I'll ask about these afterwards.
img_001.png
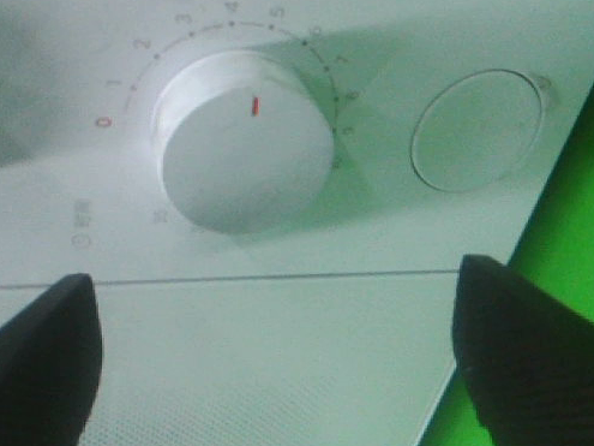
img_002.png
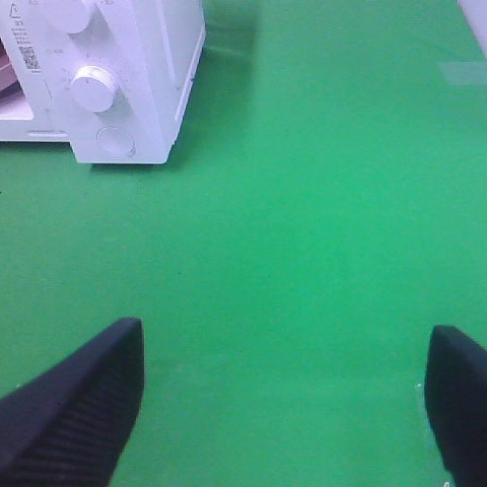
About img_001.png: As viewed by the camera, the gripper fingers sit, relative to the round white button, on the left.
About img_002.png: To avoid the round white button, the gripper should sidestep right.
